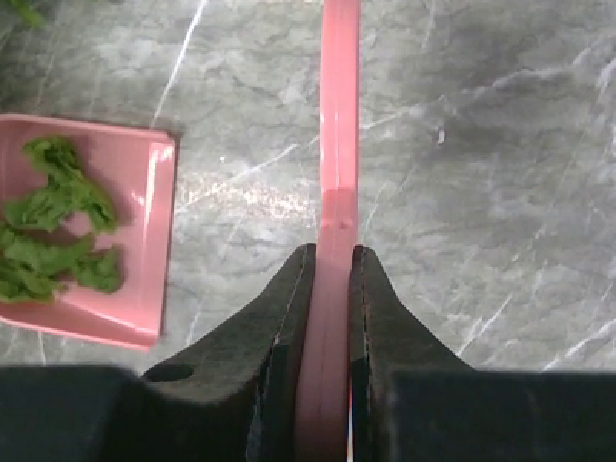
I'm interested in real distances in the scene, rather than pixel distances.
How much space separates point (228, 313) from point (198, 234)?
55 mm

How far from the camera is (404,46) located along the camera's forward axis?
316mm

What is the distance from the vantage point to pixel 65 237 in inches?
15.96

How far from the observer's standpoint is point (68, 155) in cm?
38.4

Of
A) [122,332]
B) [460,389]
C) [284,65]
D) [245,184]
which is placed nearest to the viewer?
[460,389]

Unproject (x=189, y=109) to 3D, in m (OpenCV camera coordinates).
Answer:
(-0.070, -0.072, 0.360)

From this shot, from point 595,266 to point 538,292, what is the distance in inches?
1.35

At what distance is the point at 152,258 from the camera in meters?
0.397

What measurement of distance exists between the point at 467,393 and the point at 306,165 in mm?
323

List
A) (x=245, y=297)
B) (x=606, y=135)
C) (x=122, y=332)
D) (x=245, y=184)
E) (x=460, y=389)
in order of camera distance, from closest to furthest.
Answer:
(x=460, y=389) < (x=606, y=135) < (x=245, y=184) < (x=245, y=297) < (x=122, y=332)

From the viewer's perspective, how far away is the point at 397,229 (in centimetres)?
34.9

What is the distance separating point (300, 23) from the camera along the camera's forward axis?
32.7 cm

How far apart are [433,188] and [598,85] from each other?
10.2cm

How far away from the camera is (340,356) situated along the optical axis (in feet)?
0.264

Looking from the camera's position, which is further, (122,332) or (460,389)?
(122,332)

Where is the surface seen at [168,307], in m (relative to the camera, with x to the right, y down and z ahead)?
(-0.090, 0.049, 0.407)

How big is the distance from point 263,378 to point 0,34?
382 mm

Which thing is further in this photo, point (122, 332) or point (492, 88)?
point (122, 332)

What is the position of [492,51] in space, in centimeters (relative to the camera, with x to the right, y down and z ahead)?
(9.7, -9.4, 30.5)

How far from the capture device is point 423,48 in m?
0.314

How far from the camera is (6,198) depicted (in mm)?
406

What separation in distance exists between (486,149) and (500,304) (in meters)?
0.092

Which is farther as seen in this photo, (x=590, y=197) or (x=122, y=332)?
(x=122, y=332)
